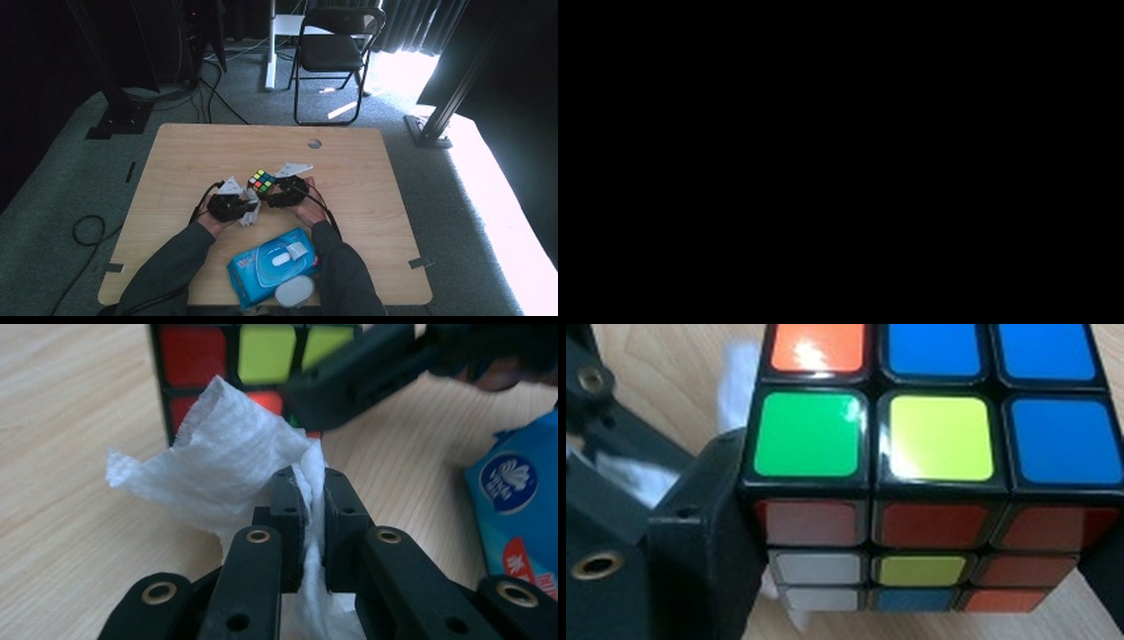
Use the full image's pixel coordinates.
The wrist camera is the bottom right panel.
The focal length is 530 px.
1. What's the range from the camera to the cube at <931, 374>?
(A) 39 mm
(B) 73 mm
(B) 73 mm
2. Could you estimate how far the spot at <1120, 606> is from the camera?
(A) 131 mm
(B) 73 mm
(B) 73 mm
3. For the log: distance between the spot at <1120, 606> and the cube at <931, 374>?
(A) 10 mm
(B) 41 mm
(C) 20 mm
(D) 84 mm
(B) 41 mm
